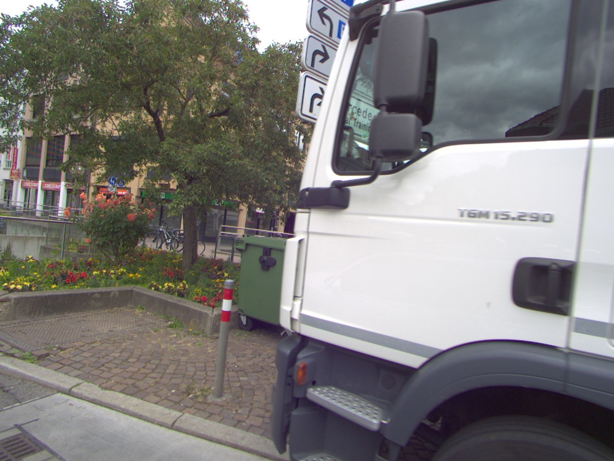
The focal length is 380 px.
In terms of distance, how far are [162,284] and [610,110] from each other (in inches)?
257

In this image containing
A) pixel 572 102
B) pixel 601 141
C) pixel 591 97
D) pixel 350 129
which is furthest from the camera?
pixel 350 129

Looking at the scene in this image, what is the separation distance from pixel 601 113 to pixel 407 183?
26.6 inches

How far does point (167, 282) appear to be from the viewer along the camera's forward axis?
6.47 metres

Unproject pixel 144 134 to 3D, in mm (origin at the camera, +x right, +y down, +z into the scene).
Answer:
(-2735, -1559, 6410)

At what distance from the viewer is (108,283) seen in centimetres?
611

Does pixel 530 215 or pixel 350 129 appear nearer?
pixel 530 215

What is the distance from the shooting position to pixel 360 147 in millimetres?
1830

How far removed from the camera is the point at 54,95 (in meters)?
5.55

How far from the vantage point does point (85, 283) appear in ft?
19.8

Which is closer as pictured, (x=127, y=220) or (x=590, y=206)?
(x=590, y=206)

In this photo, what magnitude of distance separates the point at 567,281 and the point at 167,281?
6.21 m

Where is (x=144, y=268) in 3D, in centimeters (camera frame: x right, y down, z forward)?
(-340, 76, 790)

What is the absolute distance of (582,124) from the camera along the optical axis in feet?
4.45

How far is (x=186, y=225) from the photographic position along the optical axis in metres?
8.50

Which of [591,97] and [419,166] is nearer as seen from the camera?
[591,97]

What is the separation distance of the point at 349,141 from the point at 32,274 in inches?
277

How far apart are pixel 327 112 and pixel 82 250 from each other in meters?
11.4

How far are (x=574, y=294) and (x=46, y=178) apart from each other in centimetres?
3560

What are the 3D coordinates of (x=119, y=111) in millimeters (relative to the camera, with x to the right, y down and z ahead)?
(-2823, -1717, 5746)

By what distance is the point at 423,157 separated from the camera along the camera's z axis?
5.32ft

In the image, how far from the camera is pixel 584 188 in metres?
1.25

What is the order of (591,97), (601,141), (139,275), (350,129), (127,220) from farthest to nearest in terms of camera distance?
(127,220) > (139,275) > (350,129) > (601,141) > (591,97)
